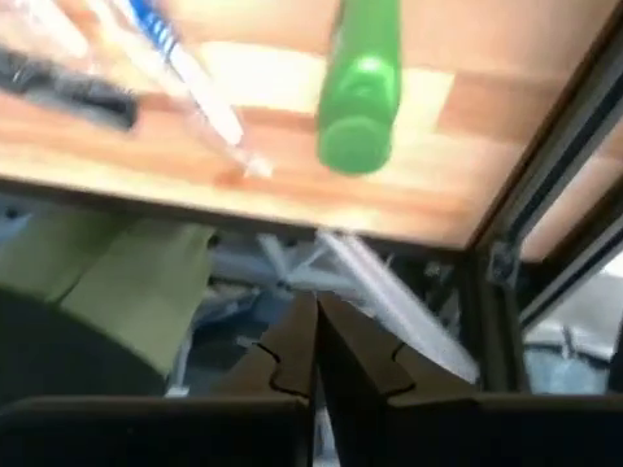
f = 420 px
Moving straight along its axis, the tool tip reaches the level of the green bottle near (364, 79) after 3.7 centimetres.
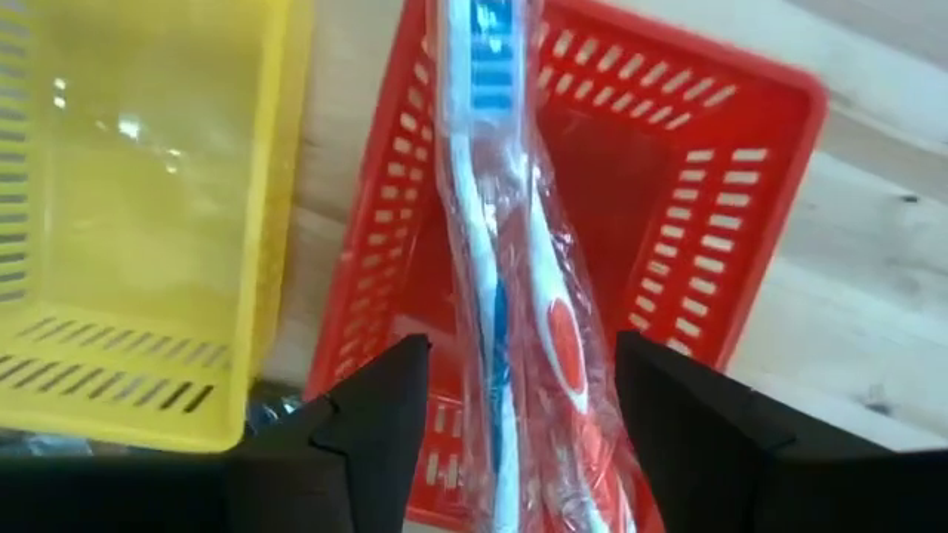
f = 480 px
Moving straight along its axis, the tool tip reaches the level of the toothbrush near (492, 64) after 3.9 centimetres.
